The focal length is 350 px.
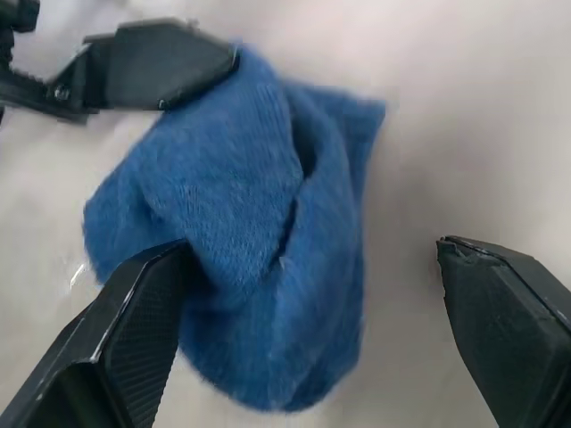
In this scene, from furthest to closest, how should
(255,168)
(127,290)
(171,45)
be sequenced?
(171,45) → (255,168) → (127,290)

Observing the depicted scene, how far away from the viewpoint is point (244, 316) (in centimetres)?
8.3

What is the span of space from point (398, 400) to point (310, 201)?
0.050 m

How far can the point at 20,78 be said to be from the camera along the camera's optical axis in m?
0.138

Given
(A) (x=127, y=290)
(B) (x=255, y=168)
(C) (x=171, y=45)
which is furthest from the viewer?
(C) (x=171, y=45)

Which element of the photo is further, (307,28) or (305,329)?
(307,28)

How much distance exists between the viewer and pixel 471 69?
11.4 centimetres

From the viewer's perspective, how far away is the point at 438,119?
11.2cm

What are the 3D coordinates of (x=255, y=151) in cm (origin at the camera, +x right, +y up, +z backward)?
(-0.6, 1.6, -9.1)

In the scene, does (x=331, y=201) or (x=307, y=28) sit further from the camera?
(x=307, y=28)

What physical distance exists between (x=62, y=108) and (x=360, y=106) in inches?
4.95

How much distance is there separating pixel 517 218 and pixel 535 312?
0.045 metres

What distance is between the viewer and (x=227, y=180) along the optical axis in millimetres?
92

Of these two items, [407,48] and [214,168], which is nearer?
[214,168]

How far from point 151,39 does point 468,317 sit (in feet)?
0.432

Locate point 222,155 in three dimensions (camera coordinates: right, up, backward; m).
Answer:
(-0.015, 0.015, -0.092)

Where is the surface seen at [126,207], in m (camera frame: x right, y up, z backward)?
(-0.043, 0.002, -0.098)

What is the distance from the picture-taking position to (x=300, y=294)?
3.02 inches

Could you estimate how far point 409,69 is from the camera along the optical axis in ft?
0.395

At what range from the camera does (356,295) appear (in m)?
0.088

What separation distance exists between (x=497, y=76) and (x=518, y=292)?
0.078 meters

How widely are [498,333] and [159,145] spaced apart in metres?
0.093

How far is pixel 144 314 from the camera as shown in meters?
0.069
